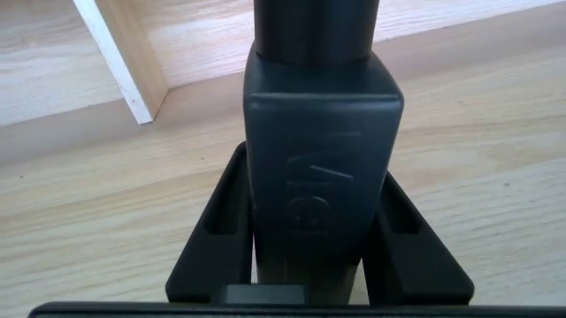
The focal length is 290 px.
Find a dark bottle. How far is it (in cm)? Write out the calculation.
Position in the image: (323, 97)
Opposite edges: (247, 144), (393, 144)
Apparent size = 393 − 247 = 146 px
Actual size ≈ 3.3 cm
Distance = focal length × actual size ÷ apparent size = 290 × 3.3 ÷ 146 = 6.6 cm
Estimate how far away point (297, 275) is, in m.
0.095
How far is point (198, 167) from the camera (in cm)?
24.0
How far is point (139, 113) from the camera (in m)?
0.324
